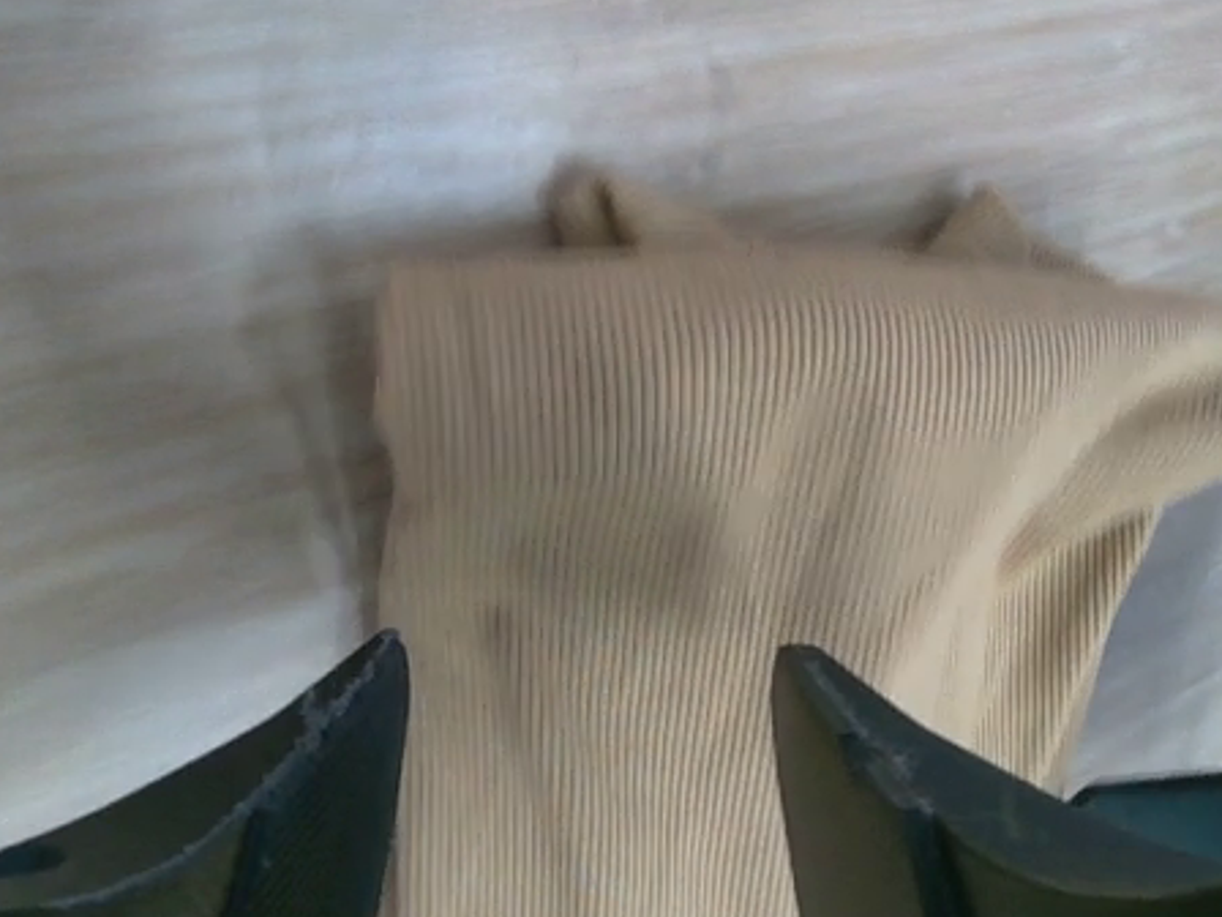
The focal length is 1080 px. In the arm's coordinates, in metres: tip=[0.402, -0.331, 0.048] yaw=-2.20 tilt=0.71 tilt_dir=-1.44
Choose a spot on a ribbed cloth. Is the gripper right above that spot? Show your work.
Ribbed cloth: at (688, 448)
Spot straight below the gripper: (574, 636)
Offset right in the picture ≈ 0.012 m
Offset up in the picture ≈ 0.030 m
Picture right, in the arm's axes = (cos(yaw), sin(yaw)) = (cos(-2.20), sin(-2.20)) = (-0.589, -0.808)
Picture up, in the arm's axes = (-sin(yaw), cos(yaw)) = (0.808, -0.589)
Move = offset right × picture right + offset up × picture up = 0.012 × (-0.589, -0.808) + 0.030 × (0.808, -0.589) = (0.017, -0.027) m
Target = tip + move = (0.402, -0.331) + (0.017, -0.027) = (0.419, -0.358) m
Length of the move = √(0.017² + (-0.027)²) = 0.032 m
Lined up (within 0.02 m)? 0.032 ≥ 0.02, so no
